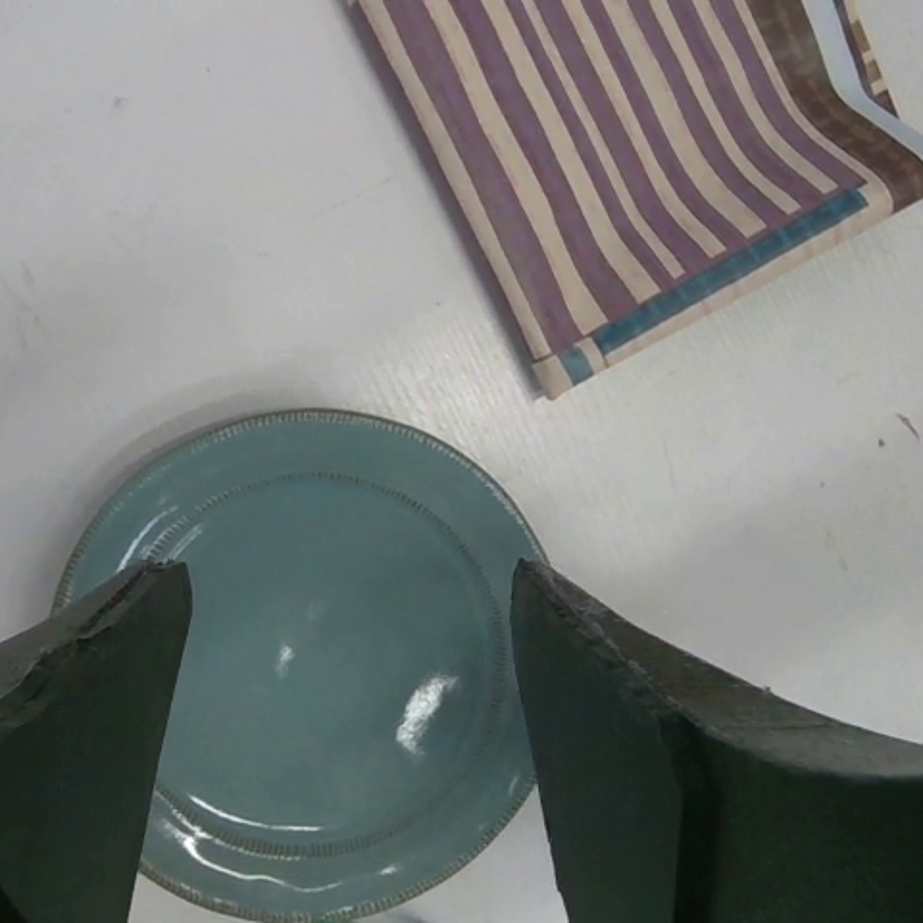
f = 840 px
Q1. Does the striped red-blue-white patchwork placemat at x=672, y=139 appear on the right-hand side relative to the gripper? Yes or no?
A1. yes

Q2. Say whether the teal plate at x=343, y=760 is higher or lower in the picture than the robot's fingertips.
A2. lower

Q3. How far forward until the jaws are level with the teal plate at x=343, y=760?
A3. approx. 7.0 centimeters

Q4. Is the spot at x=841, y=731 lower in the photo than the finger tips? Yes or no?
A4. yes

